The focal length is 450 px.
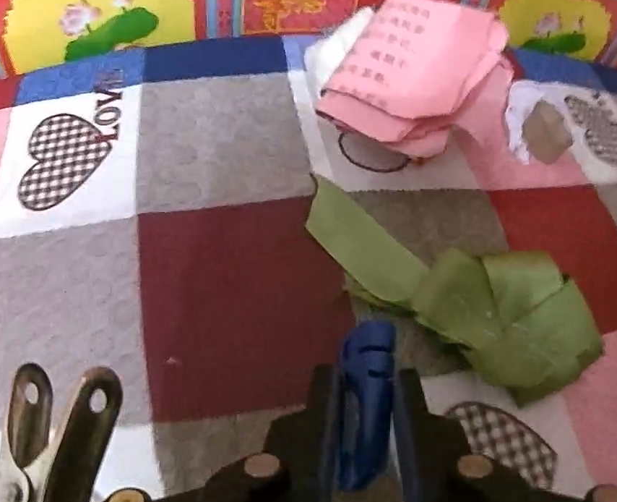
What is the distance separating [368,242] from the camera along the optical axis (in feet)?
0.553

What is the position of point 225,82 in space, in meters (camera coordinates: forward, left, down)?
(0.206, 0.043, -0.083)

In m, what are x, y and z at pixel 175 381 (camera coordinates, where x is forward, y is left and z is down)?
(0.137, 0.044, 0.042)

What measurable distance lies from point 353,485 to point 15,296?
14.0 cm

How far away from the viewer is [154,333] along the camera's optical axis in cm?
14.4

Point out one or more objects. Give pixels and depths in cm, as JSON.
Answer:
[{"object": "table", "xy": [227, 294], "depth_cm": 15.4}]

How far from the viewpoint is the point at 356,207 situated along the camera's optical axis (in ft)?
0.576

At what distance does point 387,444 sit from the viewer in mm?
110

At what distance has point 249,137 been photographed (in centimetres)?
19.0

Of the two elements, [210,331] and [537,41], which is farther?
[537,41]

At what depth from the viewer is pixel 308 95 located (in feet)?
0.677

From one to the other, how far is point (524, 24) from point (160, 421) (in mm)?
307

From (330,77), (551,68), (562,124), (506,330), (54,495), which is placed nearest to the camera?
(54,495)

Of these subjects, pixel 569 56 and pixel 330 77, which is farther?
pixel 569 56

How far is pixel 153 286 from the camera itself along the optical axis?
153 millimetres

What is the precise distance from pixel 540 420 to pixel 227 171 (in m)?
0.158

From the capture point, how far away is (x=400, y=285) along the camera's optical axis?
6.34 inches

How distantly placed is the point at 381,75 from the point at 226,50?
0.098 meters
